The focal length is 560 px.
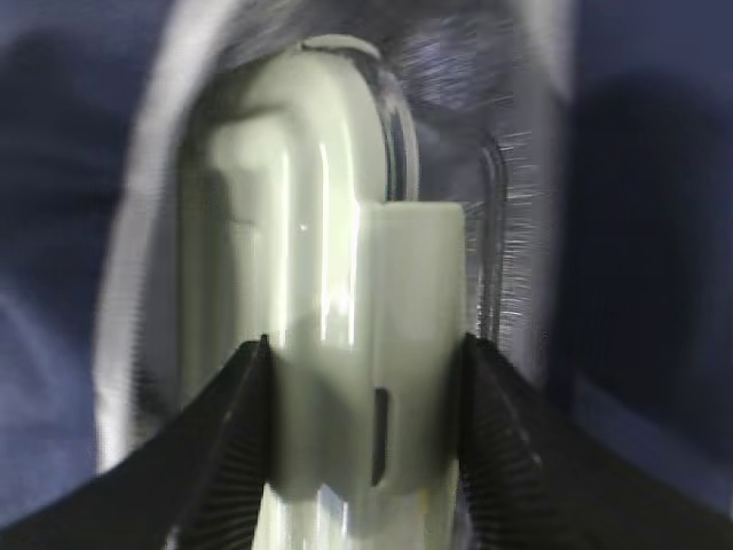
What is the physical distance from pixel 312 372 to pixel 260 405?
10 mm

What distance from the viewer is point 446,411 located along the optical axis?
0.10 metres

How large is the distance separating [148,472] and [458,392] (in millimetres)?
58

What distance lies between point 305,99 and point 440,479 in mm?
74

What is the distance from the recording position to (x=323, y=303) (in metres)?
0.10

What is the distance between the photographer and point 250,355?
0.10 metres

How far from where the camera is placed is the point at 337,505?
10.1 cm

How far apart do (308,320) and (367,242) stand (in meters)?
0.02

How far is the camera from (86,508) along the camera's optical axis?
0.207 feet

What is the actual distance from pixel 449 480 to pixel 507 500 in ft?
0.09

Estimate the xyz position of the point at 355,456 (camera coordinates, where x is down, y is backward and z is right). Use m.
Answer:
(0.035, -0.098, -0.002)

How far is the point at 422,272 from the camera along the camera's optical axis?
9.6 centimetres

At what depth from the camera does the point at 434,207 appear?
9.6 cm

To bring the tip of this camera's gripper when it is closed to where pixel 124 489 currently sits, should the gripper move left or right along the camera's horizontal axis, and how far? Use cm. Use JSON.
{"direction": "left", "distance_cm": 2.8}

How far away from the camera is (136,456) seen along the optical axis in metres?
0.07

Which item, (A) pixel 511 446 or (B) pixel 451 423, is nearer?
(A) pixel 511 446

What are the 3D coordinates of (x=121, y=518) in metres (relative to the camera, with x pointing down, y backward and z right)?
(0.028, -0.061, -0.026)

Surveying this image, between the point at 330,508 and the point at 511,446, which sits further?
the point at 330,508

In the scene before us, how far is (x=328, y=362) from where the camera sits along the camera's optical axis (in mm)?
100

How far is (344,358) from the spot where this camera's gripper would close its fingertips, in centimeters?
2.5

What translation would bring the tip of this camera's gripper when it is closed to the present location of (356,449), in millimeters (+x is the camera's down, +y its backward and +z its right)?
(8, 23, -1)

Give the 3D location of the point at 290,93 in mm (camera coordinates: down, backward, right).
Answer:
(-30, -106, -15)

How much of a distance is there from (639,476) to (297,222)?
0.07 m

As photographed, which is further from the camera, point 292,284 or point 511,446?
point 292,284
